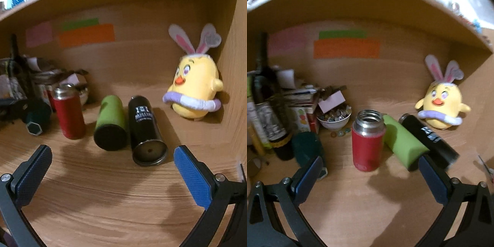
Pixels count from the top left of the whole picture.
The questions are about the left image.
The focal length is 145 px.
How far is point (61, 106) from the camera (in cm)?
30.3
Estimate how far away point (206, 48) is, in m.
0.32
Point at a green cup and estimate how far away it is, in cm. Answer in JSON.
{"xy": [112, 125], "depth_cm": 27.1}
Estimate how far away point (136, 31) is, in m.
0.42
